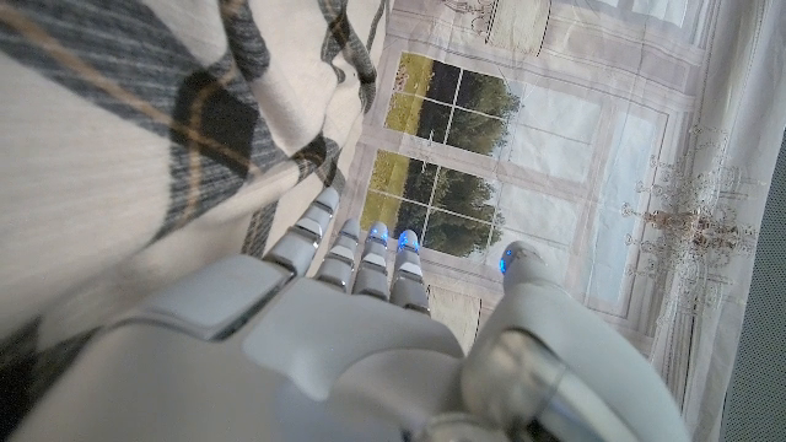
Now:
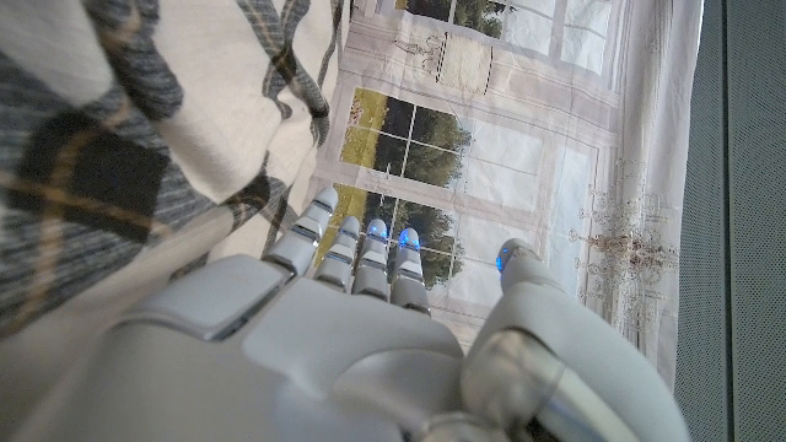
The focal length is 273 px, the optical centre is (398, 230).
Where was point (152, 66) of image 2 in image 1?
[251, 33]
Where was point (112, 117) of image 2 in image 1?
[225, 75]
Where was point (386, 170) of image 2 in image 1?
[428, 136]
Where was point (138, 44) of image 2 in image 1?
[242, 14]
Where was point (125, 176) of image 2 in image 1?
[232, 124]
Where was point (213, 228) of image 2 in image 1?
[285, 178]
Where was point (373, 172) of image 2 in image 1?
[416, 139]
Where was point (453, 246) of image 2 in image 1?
[494, 215]
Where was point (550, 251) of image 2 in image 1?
[599, 226]
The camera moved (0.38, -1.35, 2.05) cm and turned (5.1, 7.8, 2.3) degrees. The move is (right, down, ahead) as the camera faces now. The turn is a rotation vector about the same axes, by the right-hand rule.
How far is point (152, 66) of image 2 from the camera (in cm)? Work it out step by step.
Same point in image 1: (251, 33)
Lens distortion: small, but non-square pixels can throw off triangulation
Depth ~ 10.5 cm
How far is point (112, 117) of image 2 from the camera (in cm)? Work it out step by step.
Same point in image 1: (225, 75)
Lens distortion: small, but non-square pixels can throw off triangulation
Depth ~ 9.7 cm
